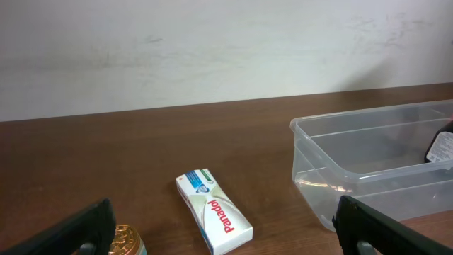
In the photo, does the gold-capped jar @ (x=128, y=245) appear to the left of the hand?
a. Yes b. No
a.
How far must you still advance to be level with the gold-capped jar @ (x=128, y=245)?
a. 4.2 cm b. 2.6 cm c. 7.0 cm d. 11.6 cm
c.
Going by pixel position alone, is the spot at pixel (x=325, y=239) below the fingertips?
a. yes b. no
a.
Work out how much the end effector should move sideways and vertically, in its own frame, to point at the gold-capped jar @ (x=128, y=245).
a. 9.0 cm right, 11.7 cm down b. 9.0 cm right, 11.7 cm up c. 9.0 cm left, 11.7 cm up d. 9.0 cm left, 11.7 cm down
d.
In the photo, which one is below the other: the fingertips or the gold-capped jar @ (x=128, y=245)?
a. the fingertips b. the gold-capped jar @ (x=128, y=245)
b.
